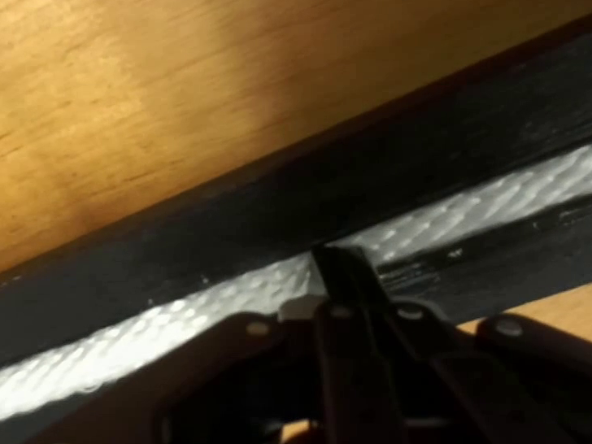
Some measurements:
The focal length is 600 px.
So how far away from us is the spot at pixel (446, 208) in this picture?
The camera is 16.4 centimeters from the spot at pixel (446, 208).
So how far away from us is the spot at pixel (6, 318) in this picture?
The camera is 18.1 centimeters from the spot at pixel (6, 318).
So how far away from us is the spot at pixel (249, 27) in this picture?
The camera is 19.8 centimeters from the spot at pixel (249, 27).
So how far away from us is the spot at pixel (347, 254) in this picture?
The camera is 16.3 centimeters from the spot at pixel (347, 254).
So how far away from us is the spot at pixel (126, 47) in this picture?
The camera is 20.1 centimeters from the spot at pixel (126, 47).
So how far away from us is the spot at pixel (33, 222) in this picture?
The camera is 23.1 centimeters from the spot at pixel (33, 222).
